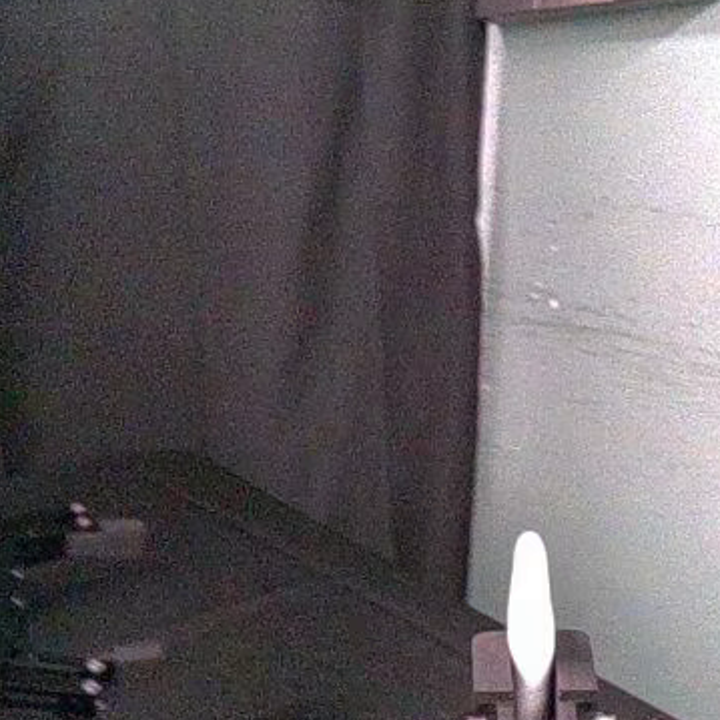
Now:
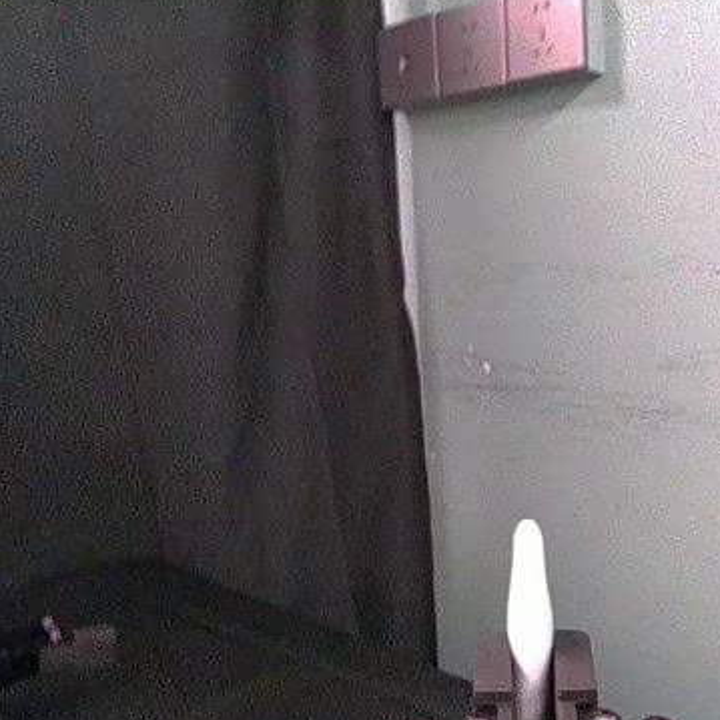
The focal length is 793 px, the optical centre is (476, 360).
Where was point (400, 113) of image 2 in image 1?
[494, 25]
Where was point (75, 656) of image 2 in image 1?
[101, 545]
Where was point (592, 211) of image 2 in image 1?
[687, 150]
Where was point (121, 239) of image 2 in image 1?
[195, 130]
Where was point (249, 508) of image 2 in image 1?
[298, 417]
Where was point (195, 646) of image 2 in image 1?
[229, 547]
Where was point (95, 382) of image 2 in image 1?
[158, 273]
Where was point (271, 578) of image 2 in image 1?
[313, 489]
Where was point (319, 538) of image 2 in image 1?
[364, 456]
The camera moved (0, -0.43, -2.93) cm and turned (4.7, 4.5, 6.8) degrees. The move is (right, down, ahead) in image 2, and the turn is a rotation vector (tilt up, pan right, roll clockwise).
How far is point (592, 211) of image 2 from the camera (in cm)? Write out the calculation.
In image 1: (687, 150)
Lens distortion: small
With the camera's turn undone = (687, 150) rotated by (-4.7, -4.5, -6.8) degrees = (597, 202)
Disparity in y = 202 - 211 = -9 px, too small to triangulate
Depth by eye ≈ 78.1 cm
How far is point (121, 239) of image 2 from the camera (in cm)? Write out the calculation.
In image 1: (195, 130)
Lens distortion: small
With the camera's turn undone = (195, 130) rotated by (-4.7, -4.5, -6.8) degrees = (107, 231)
Disparity in x = 107 - 121 = -14 px
Pixels from centre = 107 - 476 = -369 px
Depth = (focal length * move right - pixels from centre * move ahead) / disparity = (793 * 0 - (-369) * (-2.93)) / (-14) = (0 - 1081.17) / (-14) = -1081.17 / (-14) = 77.2 cm
